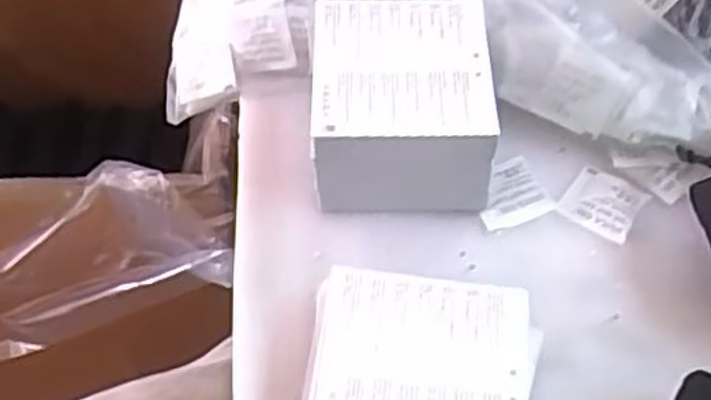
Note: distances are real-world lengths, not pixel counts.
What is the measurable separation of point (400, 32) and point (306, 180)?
9.3cm

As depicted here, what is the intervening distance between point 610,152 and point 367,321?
185 millimetres

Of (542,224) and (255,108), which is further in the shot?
(255,108)

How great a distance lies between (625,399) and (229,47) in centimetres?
29.4

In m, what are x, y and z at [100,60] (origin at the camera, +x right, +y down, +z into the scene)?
(-0.360, -0.196, 1.245)

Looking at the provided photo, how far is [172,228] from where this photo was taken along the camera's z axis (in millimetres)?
684

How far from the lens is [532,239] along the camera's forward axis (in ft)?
1.520

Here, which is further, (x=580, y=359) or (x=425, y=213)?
(x=425, y=213)

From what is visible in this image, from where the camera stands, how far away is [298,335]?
42.0 cm

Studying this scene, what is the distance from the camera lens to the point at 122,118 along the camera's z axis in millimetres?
1181

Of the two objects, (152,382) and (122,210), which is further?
(122,210)

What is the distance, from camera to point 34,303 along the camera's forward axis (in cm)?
76.2

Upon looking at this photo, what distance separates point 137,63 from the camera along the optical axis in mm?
1249

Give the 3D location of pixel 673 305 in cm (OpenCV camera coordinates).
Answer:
(16.0, 5.3, 44.5)

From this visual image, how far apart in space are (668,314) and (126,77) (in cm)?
98.5

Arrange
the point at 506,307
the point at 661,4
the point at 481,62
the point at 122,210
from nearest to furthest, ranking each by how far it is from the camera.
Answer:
the point at 506,307
the point at 481,62
the point at 661,4
the point at 122,210

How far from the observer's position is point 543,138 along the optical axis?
50.5 centimetres

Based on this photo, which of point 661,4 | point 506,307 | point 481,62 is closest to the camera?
point 506,307

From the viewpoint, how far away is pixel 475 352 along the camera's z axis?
0.387 m

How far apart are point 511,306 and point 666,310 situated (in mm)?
96

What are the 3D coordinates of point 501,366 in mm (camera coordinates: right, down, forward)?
(63, 72, 381)

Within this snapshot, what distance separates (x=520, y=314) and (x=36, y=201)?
0.436m

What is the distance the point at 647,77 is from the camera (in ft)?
1.595
